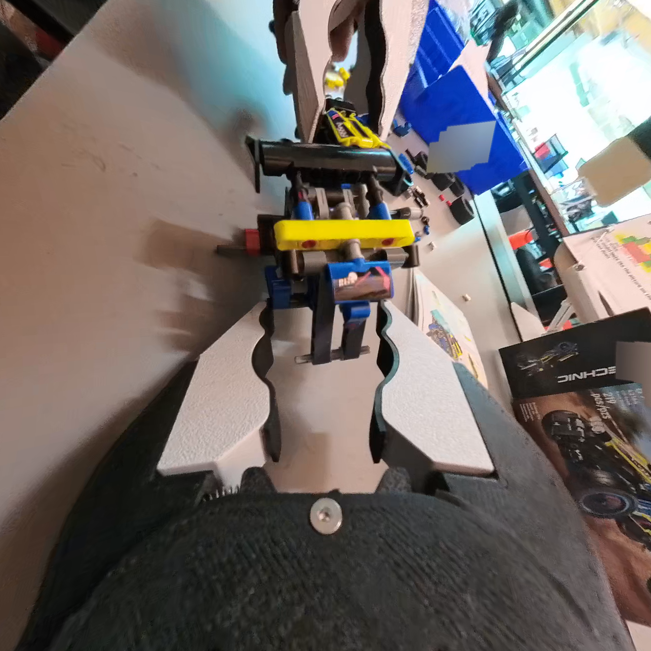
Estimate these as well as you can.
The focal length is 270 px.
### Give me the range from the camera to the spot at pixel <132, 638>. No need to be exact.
That's 37 mm.

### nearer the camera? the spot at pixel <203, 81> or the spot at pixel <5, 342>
The spot at pixel <5, 342>.

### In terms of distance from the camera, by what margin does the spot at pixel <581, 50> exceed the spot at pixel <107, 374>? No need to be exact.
Just about 4123 mm.

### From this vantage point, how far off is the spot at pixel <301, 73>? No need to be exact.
About 159 mm from the camera.

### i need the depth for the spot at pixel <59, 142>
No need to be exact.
I'd estimate 124 mm.

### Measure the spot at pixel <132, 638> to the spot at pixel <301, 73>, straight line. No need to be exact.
Estimated: 226 mm.

